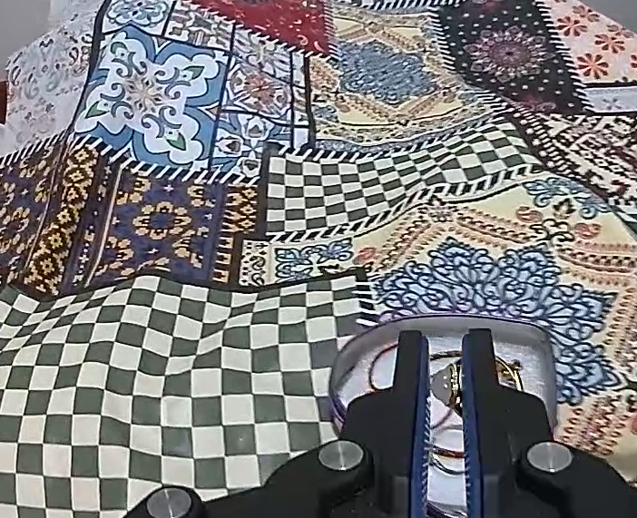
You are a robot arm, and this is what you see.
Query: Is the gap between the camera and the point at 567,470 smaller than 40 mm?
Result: No
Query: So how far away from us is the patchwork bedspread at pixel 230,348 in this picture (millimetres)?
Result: Roughly 275 mm
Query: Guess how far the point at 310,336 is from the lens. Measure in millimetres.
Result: Roughly 279 mm
